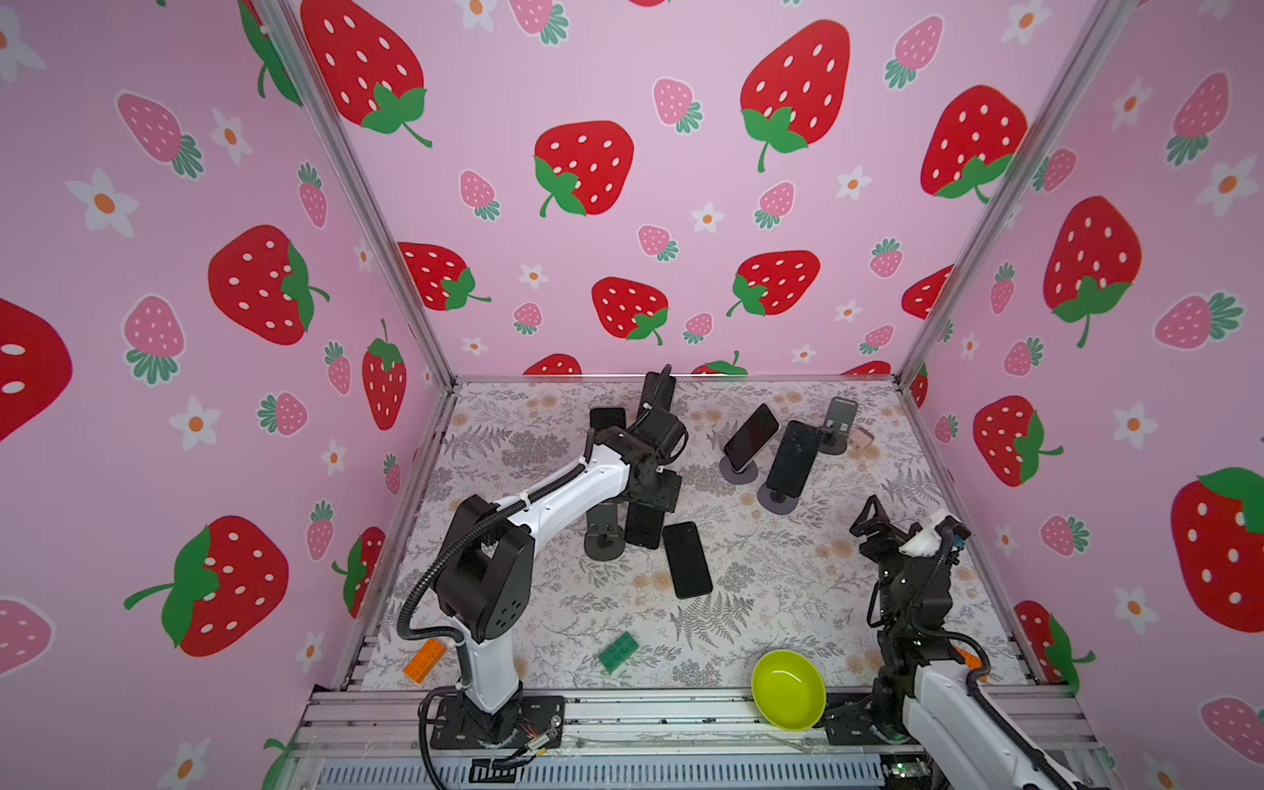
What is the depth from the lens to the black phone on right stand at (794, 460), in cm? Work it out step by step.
Actual span ≈ 15.2 cm
Edges: (781, 496), (806, 423)
Span in pixels = sqrt((806 - 781)^2 + (496 - 423)^2) = 77 px
Focal length ≈ 480 px
Depth = focal length * actual span / span in pixels = 480 * 15.2 / 77 = 94.8 cm
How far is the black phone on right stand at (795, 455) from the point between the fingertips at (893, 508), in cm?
19.3
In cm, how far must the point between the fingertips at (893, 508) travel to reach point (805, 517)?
19.4
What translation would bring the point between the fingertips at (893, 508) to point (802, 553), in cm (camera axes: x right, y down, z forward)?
-12.2, 10.6, 11.0
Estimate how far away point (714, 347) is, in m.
1.20
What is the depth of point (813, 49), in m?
0.74
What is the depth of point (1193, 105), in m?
0.60
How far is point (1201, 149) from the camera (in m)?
0.59
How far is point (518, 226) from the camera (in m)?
0.95
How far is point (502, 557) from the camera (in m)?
0.47
